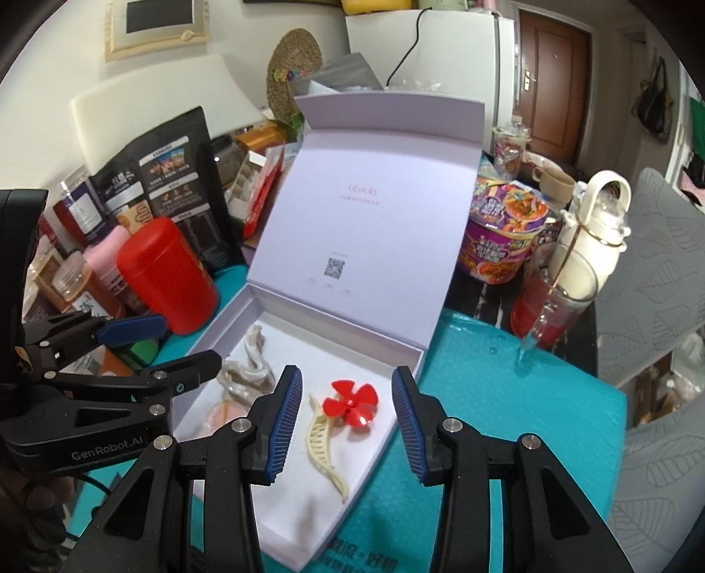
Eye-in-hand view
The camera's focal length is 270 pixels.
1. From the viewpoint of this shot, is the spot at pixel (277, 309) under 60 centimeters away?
yes
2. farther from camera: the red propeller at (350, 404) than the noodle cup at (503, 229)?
no
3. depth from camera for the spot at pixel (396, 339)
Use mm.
roughly 242 millimeters
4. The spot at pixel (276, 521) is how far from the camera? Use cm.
roughly 17.9 centimeters
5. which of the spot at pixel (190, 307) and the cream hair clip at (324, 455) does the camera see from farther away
the spot at pixel (190, 307)
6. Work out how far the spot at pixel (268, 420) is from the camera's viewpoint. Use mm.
roughly 80 millimeters
